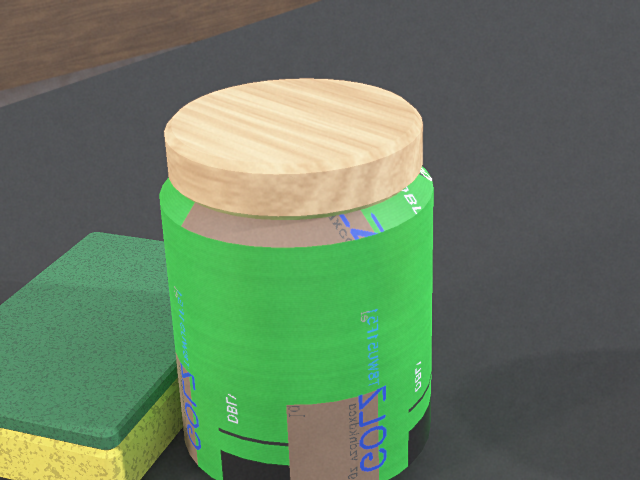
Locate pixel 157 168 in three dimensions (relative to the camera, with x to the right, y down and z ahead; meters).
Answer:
(-0.077, -0.034, 0.543)

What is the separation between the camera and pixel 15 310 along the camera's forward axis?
0.372 m

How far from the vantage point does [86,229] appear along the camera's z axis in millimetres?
485

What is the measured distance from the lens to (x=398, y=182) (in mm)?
286

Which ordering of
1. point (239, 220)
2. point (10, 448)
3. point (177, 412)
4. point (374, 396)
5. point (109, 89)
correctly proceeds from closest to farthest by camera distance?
point (239, 220) → point (374, 396) → point (10, 448) → point (177, 412) → point (109, 89)

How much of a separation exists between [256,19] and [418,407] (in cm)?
360.2

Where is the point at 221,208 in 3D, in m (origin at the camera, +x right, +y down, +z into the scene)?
(-0.024, -0.008, 0.281)

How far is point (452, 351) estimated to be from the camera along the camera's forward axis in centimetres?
38.8

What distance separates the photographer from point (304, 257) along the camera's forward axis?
0.912ft

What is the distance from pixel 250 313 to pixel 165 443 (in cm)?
7.3

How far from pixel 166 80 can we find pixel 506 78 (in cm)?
19.5

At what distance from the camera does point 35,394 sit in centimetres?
32.7

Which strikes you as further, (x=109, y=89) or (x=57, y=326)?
(x=109, y=89)

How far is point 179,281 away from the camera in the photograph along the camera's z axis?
0.984ft

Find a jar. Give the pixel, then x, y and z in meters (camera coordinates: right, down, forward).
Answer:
(300, 280), at (-0.005, 0.010, 0.281)

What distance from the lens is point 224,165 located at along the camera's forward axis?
0.276 metres

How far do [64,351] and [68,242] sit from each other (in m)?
0.133

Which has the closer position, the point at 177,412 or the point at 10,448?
the point at 10,448
